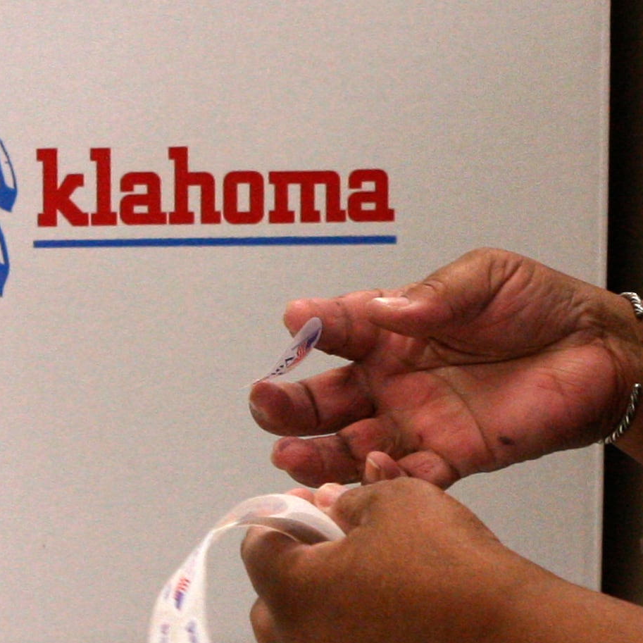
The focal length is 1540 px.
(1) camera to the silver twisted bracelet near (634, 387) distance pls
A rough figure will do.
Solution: 0.64 m.
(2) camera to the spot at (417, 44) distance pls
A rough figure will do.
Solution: 0.69 m.
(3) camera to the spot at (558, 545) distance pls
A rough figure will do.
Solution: 0.71 m.
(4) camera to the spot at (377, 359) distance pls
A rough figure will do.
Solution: 0.65 m.
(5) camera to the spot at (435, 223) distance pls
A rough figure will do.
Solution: 0.70 m.
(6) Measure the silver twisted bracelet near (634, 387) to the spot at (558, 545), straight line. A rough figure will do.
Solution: 0.11 m.
